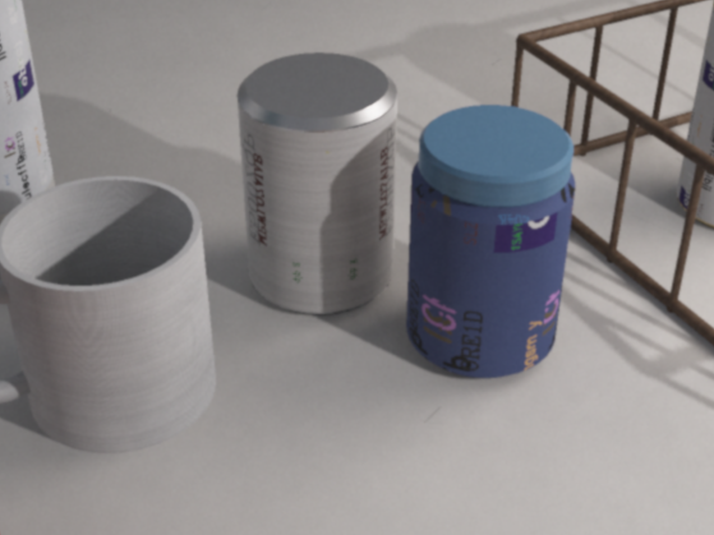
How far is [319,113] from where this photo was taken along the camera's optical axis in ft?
1.64

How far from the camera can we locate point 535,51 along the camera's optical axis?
60.1 centimetres

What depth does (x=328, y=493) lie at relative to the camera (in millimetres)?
467

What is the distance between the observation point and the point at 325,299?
1.807 feet

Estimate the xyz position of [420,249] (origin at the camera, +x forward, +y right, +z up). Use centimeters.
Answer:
(49.7, 2.8, 0.8)

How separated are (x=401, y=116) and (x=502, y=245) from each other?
0.27 m

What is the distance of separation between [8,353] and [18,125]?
109 millimetres

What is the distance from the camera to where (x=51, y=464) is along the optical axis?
0.48m

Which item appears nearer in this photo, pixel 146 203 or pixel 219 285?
pixel 146 203

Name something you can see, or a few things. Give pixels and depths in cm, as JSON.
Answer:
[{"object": "mug", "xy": [98, 337], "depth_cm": 44.8}, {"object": "can", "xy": [318, 180], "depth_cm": 51.1}, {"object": "jar", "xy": [488, 239], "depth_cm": 47.1}]

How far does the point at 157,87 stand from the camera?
75.9cm

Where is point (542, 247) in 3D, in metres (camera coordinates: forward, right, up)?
(0.480, 0.078, 0.009)

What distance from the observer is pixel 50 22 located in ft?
2.77

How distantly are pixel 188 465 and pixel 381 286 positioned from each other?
5.55 inches

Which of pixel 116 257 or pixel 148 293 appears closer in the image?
pixel 148 293

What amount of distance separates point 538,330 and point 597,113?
26.4 cm

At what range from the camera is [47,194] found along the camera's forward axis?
0.49 m

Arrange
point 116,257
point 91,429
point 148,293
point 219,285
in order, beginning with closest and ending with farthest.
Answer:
point 148,293, point 91,429, point 116,257, point 219,285
